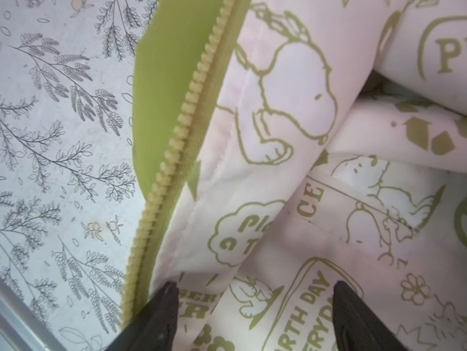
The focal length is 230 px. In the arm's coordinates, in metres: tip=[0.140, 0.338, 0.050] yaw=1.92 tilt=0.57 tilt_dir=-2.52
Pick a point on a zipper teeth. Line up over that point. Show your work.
Zipper teeth: at (187, 108)
Going straight down, the gripper lands at: (264, 266)
Offset right in the image ≈ -0.014 m
Offset up in the image ≈ 0.065 m
Image right, in the arm's axes = (cos(yaw), sin(yaw)) = (cos(1.92), sin(1.92)) = (-0.342, 0.940)
Image up, in the arm's axes = (-sin(yaw), cos(yaw)) = (-0.940, -0.342)
Move = offset right * image right + offset up * image up = -0.014 * (-0.342, 0.940) + 0.065 * (-0.940, -0.342) = (-0.056, -0.035) m
Goal = tip + move = (0.140, 0.338) + (-0.056, -0.035) = (0.084, 0.303) m
Length of the move = sqrt((-0.056)^2 + (-0.035)^2) = 0.066 m
Lined up to begin with (within 0.02 m)? 0.066 >= 0.02, so no
